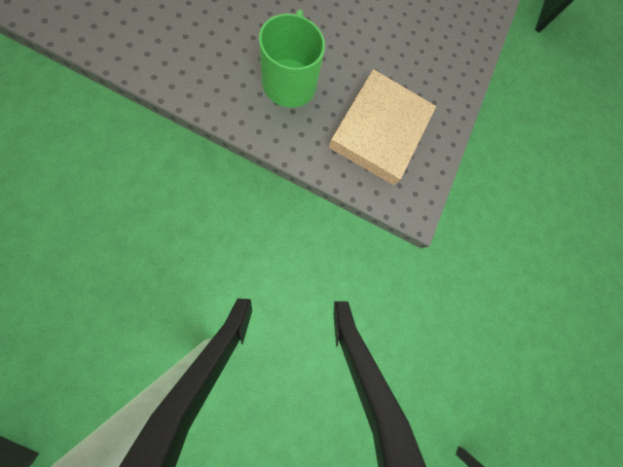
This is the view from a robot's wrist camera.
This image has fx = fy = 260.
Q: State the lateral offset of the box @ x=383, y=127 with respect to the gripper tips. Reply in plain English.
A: The off-center distance of the box @ x=383, y=127 from the gripper centerline is 11.9 centimetres right.
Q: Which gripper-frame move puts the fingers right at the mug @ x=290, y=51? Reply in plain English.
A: The displacement from the fingertips to the mug @ x=290, y=51 in the end-effector frame is 2.5 centimetres left, 17.6 centimetres up and 37.3 centimetres forward.
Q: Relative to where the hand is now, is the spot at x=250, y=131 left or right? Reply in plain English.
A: Measured against the claw, the spot at x=250, y=131 lies left.
